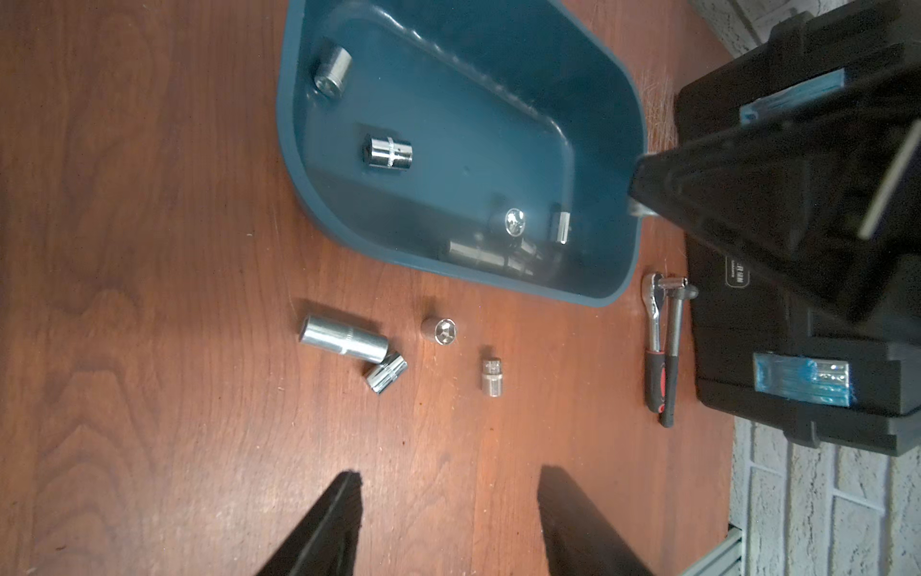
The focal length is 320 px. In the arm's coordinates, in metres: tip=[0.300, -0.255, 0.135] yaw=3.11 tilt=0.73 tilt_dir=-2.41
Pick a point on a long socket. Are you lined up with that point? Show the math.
Long socket: pixel (344, 339)
Going straight down, the gripper lands at: (346, 380)
Offset right in the picture ≈ -0.006 m
Offset up in the picture ≈ 0.027 m
Picture right, in the arm's axes = (cos(yaw), sin(yaw)) = (cos(3.11), sin(3.11)) = (-1.000, 0.032)
Picture up, in the arm's axes = (-sin(yaw), cos(yaw)) = (-0.032, -1.000)
Move = offset right × picture right + offset up × picture up = -0.006 × (-1.000, 0.032) + 0.027 × (-0.032, -1.000) = (0.005, -0.027) m
Target = tip + move = (0.300, -0.255) + (0.005, -0.027) = (0.305, -0.282) m
Length of the move = √(0.005² + (-0.027)²) = 0.027 m
Lined up (within 0.02 m)? 0.027 ≥ 0.02, so no
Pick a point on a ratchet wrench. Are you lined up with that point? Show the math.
Ratchet wrench: pixel (656, 339)
Going straight down, the gripper lands at: (346, 380)
Offset right in the picture ≈ 0.349 m
Offset up in the picture ≈ 0.001 m
Picture right, in the arm's axes = (cos(yaw), sin(yaw)) = (cos(3.11), sin(3.11)) = (-1.000, 0.032)
Picture up, in the arm's axes = (-sin(yaw), cos(yaw)) = (-0.032, -1.000)
Move = offset right × picture right + offset up × picture up = 0.349 × (-1.000, 0.032) + 0.001 × (-0.032, -1.000) = (-0.349, 0.010) m
Target = tip + move = (0.300, -0.255) + (-0.349, 0.010) = (-0.049, -0.245) m
Length of the move = √((-0.349)² + 0.010²) = 0.349 m
Lined up (within 0.02 m)? 0.349 ≥ 0.02, so no
